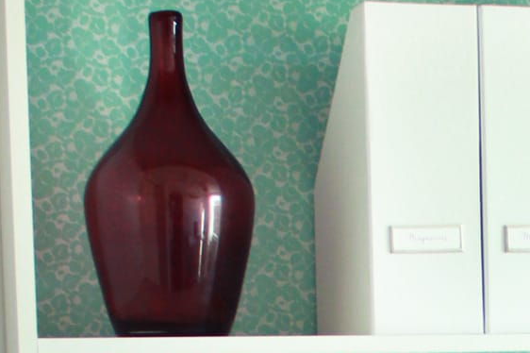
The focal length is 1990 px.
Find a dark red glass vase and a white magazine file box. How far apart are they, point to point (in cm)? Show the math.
Dark red glass vase: at (169, 210), depth ≈ 180.2 cm
White magazine file box: at (401, 176), depth ≈ 182.9 cm
Gap in the image plane ≈ 21.2 cm
Depth gap = 182.9 − 180.2 = 2.7 cm
Distance = √(gap in the image plane² + depth gap²) = √(21.2² + 2.7²) = 21.4 cm
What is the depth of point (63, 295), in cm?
199.3
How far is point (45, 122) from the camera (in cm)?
199.4
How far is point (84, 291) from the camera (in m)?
1.997
